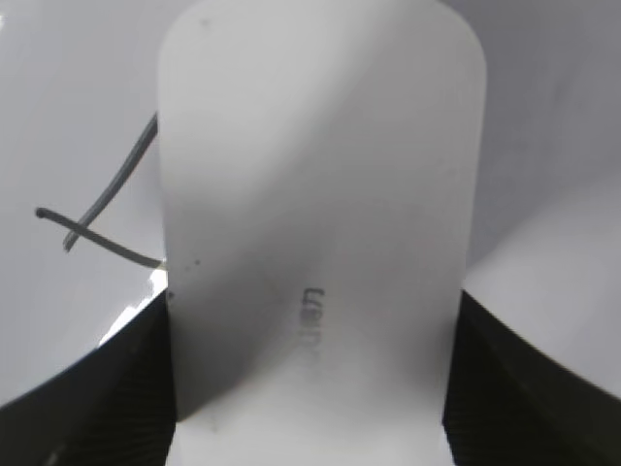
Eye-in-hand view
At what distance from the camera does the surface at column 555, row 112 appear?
0.140 meters
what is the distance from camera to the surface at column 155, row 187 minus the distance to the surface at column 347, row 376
0.060 meters
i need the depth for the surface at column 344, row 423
0.103 meters
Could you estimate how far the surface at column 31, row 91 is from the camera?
0.149 meters
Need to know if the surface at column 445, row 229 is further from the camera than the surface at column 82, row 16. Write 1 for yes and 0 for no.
0
